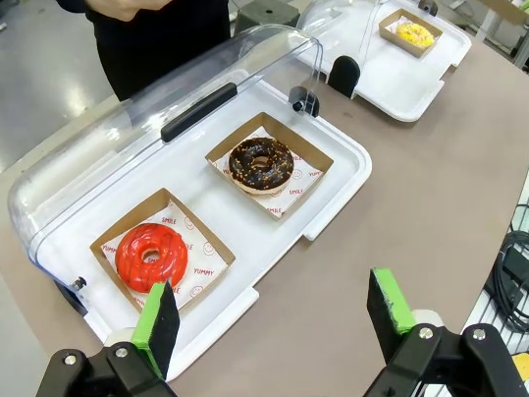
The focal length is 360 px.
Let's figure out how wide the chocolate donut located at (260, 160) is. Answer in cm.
About 9.2 cm
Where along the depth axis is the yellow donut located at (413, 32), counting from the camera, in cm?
About 73.5 cm
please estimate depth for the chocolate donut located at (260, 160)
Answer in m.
About 0.506 m
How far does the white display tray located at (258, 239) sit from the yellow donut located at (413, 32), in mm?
About 609 mm
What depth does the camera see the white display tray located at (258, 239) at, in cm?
About 46.9 cm
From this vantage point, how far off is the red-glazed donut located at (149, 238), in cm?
About 42.1 cm
